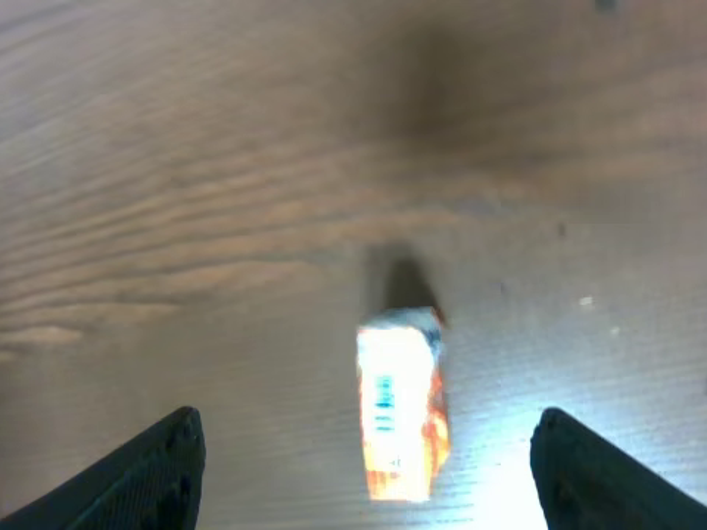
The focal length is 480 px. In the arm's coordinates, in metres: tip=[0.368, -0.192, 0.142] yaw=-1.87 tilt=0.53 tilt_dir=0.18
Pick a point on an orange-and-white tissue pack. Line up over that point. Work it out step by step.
Orange-and-white tissue pack: at (404, 412)
Going straight down, the gripper lands at: (425, 352)
Error right in the image ≈ -0.008 m
Error up in the image ≈ -0.024 m
Image right, in the arm's axes = (cos(yaw), sin(yaw)) = (cos(-1.87), sin(-1.87)) = (-0.295, -0.956)
Image up, in the arm's axes = (-sin(yaw), cos(yaw)) = (0.956, -0.295)
Move = error right * image right + error up * image up = -0.008 * (-0.295, -0.956) + (-0.024) * (0.956, -0.295) = (-0.021, 0.015) m
Goal = tip + move = (0.368, -0.192) + (-0.021, 0.015) = (0.347, -0.177) m
Length of the move = sqrt((-0.021)^2 + 0.015^2) = 0.026 m
Lined up already (within 0.02 m)? 0.026 >= 0.02, so no
